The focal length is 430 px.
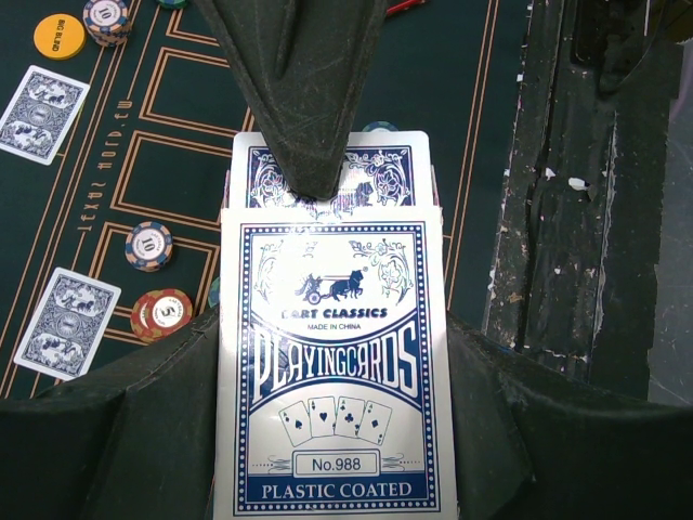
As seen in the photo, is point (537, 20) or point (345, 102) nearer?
point (345, 102)

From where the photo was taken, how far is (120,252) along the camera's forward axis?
14.94 inches

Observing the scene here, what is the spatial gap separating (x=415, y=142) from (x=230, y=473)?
0.359 feet

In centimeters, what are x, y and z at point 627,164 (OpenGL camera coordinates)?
(28.8, 9.9, -41.8)

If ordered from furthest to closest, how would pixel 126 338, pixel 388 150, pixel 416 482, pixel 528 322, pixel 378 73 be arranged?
pixel 378 73
pixel 528 322
pixel 126 338
pixel 388 150
pixel 416 482

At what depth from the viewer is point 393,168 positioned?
0.432ft

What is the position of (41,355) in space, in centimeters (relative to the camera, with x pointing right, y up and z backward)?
(-25.6, -8.0, -36.1)

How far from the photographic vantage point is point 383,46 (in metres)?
0.427

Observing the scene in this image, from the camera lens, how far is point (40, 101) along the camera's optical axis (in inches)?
15.78

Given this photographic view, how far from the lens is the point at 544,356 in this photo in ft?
1.265

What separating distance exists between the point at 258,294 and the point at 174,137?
1.100ft

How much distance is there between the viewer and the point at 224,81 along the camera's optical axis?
1.353ft

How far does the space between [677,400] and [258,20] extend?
46.5cm

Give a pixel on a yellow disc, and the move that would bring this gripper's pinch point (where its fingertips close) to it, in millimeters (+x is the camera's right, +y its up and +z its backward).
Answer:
(59, 36), offset (-271, 240, -260)

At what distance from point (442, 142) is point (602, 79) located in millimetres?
188

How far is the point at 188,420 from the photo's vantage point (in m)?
0.101

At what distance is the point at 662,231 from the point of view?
40.8cm

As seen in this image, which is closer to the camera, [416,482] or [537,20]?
[416,482]

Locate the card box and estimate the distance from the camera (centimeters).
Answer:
[336,412], 11.3 centimeters
